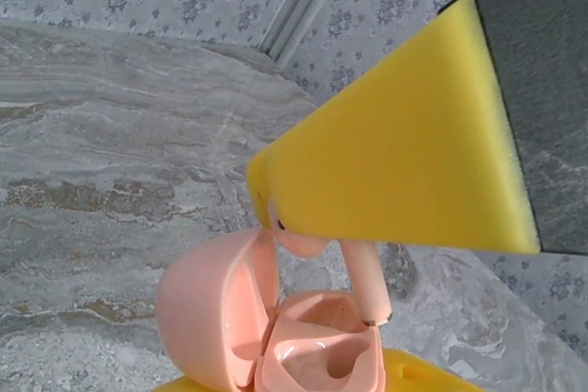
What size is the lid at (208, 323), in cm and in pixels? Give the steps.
Real size ≈ 2.7 cm
Endpoints: (190, 376), (241, 231)
Apparent size = sqrt((241 - 190)^2 + (376 - 231)^2) = 154 px
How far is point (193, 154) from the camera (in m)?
0.44
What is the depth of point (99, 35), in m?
0.49
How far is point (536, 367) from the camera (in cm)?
50.7
